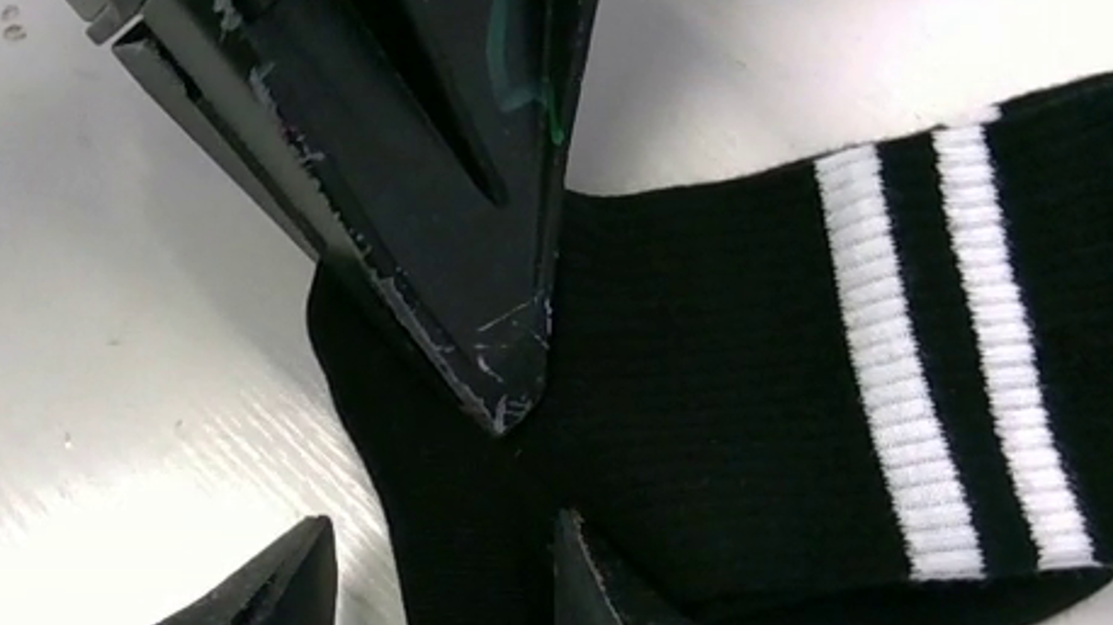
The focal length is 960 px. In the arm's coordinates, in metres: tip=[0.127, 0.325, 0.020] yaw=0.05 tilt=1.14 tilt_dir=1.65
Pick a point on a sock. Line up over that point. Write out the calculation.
Sock: at (878, 397)
Spot straight below the gripper: (445, 553)
Gap right in the picture ~ 0.071 m
Gap up in the picture ~ 0.024 m
Picture right, in the arm's axes = (cos(yaw), sin(yaw)) = (cos(0.05), sin(0.05)) = (0.999, 0.050)
Picture up, in the arm's axes = (-sin(yaw), cos(yaw)) = (-0.050, 0.999)
Move = gap right * picture right + gap up * picture up = 0.071 * (0.999, 0.050) + 0.024 * (-0.050, 0.999) = (0.070, 0.028) m
Goal = tip + move = (0.127, 0.325) + (0.070, 0.028) = (0.197, 0.353) m
Length of the move = sqrt(0.070**2 + 0.028**2) = 0.075 m
Lined up before moving (within 0.02 m)? 0.075 >= 0.02, so no
